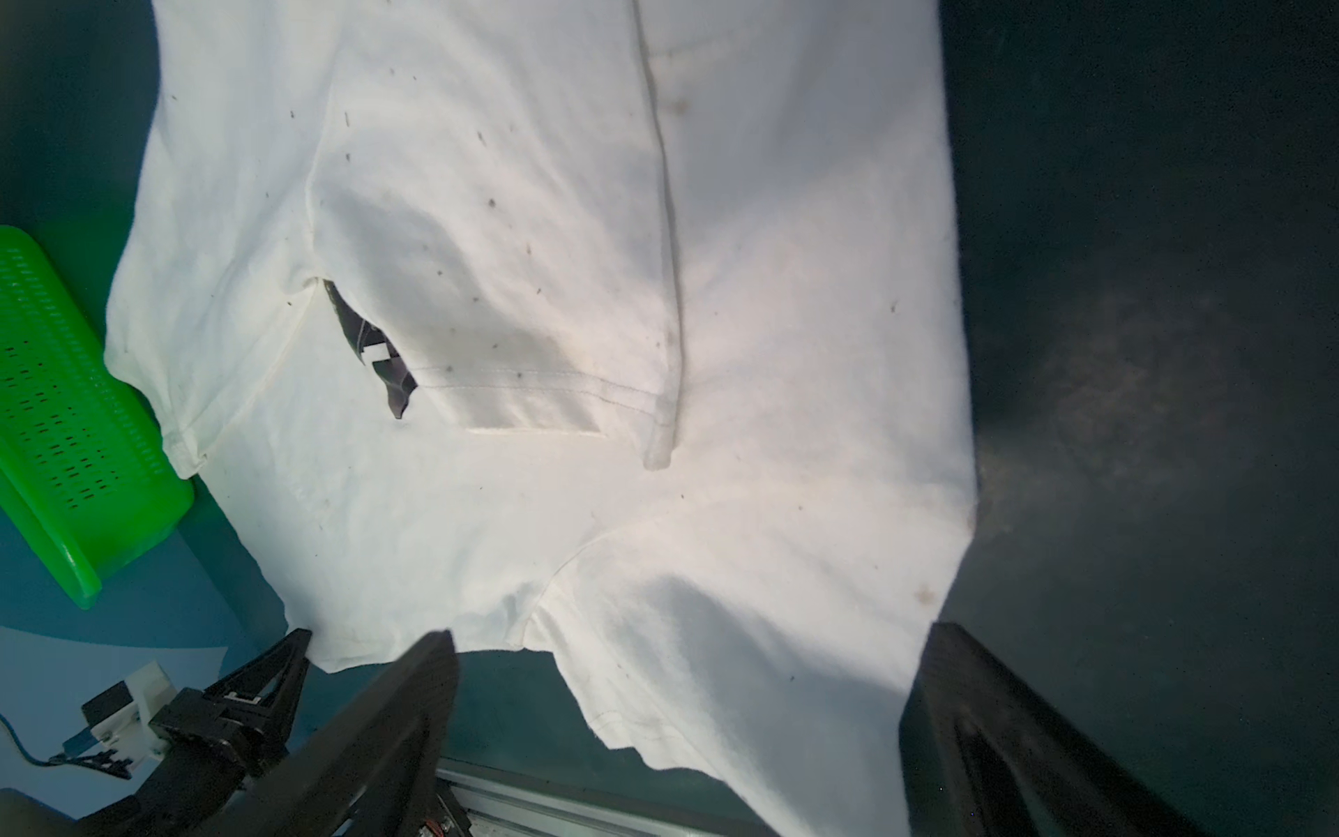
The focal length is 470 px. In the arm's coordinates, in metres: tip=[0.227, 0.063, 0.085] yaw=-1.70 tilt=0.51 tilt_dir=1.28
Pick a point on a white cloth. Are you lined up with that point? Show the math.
White cloth: at (727, 588)
Going straight down, the gripper lands at: (772, 480)
Gap right in the picture ≈ -0.013 m
Gap up in the picture ≈ -0.049 m
Picture right, in the arm's axes = (cos(yaw), sin(yaw)) = (cos(-1.70), sin(-1.70)) = (-0.129, -0.992)
Picture up, in the arm's axes = (-sin(yaw), cos(yaw)) = (0.992, -0.129)
Move = gap right · picture right + gap up · picture up = -0.013 · (-0.129, -0.992) + (-0.049) · (0.992, -0.129) = (-0.047, 0.019) m
Goal = tip + move = (0.227, 0.063) + (-0.047, 0.019) = (0.180, 0.082) m
Length of the move = √((-0.047)² + 0.019²) = 0.051 m
Lined up (within 0.02 m)? 0.051 ≥ 0.02, so no
